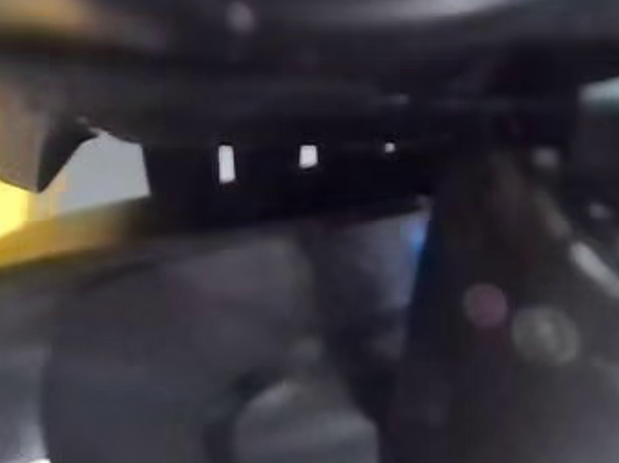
Is the surface at (66, 301) nearer to the camera than the surface at (404, 68), or the other way round?
A) the surface at (66, 301)
B) the surface at (404, 68)
Answer: B) the surface at (404, 68)
Report the depth value at the surface at (470, 329).
A) 0.03 m
B) 0.13 m
C) 0.02 m
D) 0.06 m
Answer: D) 0.06 m
Determine whether the surface at (349, 137) is positioned at a distance of less than 0.13 m from the camera.
A) No
B) Yes
Answer: B) Yes
Let me know the depth of the surface at (126, 110).
A) 0.09 m
B) 0.06 m
Answer: B) 0.06 m
Estimate the distance that separates the surface at (126, 110) and the surface at (66, 301).
A) 0.02 m
B) 0.04 m
Answer: B) 0.04 m
Quick check: how far is the surface at (404, 68) from the surface at (470, 329)?
A) 0.02 m
B) 0.03 m
Answer: B) 0.03 m
I'd like the distance from the camera to the surface at (406, 310).
A) 0.04 m
B) 0.06 m
C) 0.13 m
D) 0.09 m
Answer: D) 0.09 m
In this picture, how far from the camera is the surface at (48, 228)?
A) 0.14 m
B) 0.21 m
C) 0.06 m
D) 0.09 m
Answer: D) 0.09 m
